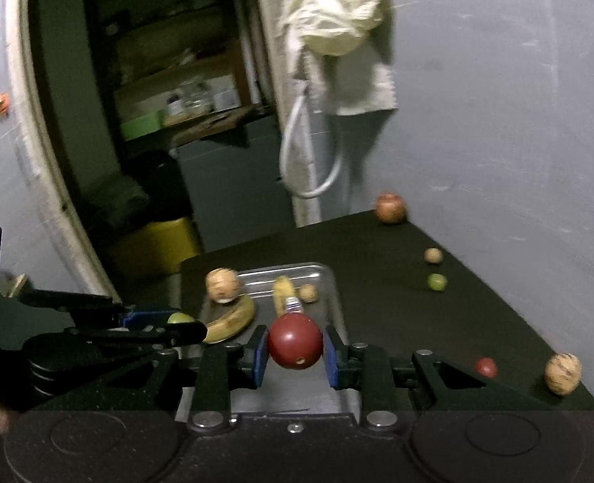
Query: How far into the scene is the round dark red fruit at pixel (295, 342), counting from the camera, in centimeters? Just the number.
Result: 12.8
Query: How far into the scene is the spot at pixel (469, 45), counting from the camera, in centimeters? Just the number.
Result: 29.6
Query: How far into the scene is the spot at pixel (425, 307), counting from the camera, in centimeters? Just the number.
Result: 39.3
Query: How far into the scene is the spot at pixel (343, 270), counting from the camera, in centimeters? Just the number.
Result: 49.1
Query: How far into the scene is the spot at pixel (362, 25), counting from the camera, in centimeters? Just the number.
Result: 42.3
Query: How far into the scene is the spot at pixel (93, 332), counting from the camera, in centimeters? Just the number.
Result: 13.7
